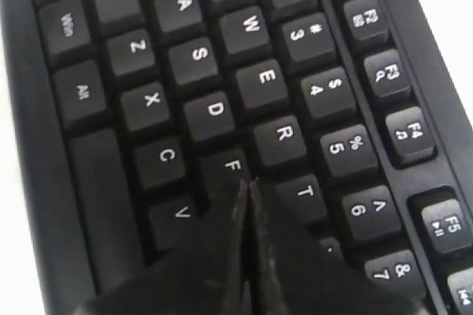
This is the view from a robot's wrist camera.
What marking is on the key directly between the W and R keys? It is marked with a letter E.
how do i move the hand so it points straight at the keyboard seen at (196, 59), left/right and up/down left 1.6 cm; up 4.5 cm
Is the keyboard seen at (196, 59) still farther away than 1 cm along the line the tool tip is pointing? yep
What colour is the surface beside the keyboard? White
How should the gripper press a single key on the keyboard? Close the tips together and push straight down gently on the middle of the key, without touching the keys beside it.
